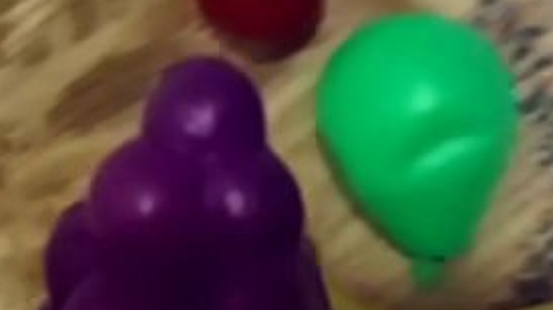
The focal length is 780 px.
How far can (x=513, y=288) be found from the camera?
0.281 meters

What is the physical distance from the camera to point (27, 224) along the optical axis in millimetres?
327

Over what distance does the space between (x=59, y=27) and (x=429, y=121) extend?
17.3 centimetres

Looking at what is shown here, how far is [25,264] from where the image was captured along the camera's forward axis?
1.074 feet

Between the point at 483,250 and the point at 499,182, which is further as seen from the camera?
the point at 483,250

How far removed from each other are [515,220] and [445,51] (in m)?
0.081

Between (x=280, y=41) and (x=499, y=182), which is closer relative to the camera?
(x=499, y=182)

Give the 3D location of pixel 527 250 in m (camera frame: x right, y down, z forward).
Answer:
(0.095, 0.034, 0.280)

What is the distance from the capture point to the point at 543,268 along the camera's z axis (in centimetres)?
27.8

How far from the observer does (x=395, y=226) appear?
0.260 m

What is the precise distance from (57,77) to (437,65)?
0.559ft

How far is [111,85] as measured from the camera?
321mm

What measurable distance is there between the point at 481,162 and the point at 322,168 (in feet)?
0.258

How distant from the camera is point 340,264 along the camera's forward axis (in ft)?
0.987

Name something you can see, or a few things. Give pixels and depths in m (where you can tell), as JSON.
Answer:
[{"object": "grapes", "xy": [183, 280]}, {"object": "board", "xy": [11, 79], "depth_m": 0.330}]

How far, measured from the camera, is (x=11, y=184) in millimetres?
329

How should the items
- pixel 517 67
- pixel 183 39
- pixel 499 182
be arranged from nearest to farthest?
pixel 499 182, pixel 517 67, pixel 183 39

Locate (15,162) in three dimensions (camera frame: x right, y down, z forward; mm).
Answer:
(-115, 3, 329)
